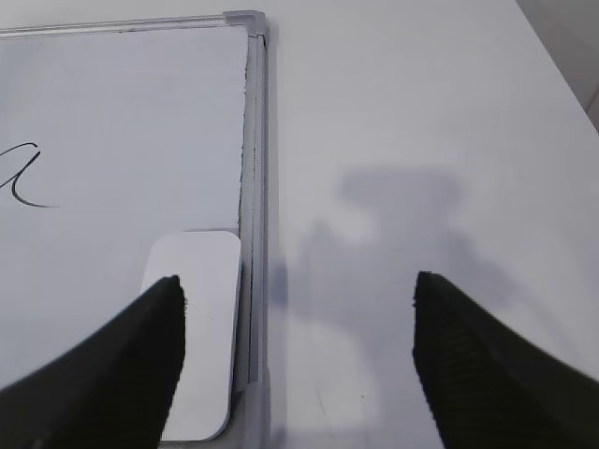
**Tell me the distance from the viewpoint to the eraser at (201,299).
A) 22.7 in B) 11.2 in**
B

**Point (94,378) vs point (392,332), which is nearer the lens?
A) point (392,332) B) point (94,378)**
B

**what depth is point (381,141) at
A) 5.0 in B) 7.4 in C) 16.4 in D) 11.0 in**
C

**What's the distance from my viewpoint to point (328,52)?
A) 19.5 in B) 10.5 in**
A

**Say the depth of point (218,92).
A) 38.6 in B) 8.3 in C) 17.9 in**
C

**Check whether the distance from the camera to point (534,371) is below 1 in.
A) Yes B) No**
B

